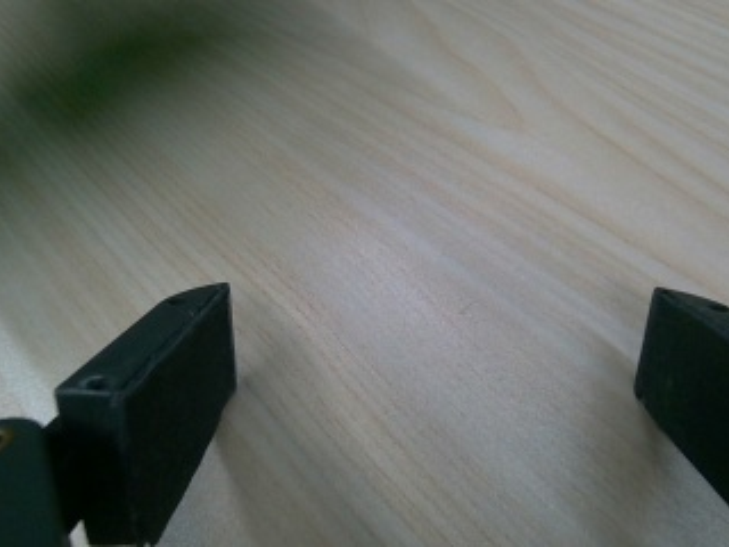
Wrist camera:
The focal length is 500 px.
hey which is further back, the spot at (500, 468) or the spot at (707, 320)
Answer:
the spot at (500, 468)
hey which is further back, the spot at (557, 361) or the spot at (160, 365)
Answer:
the spot at (557, 361)
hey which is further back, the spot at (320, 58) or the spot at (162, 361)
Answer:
the spot at (320, 58)
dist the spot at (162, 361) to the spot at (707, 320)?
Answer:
0.077 metres
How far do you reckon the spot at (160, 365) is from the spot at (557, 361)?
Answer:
0.078 metres
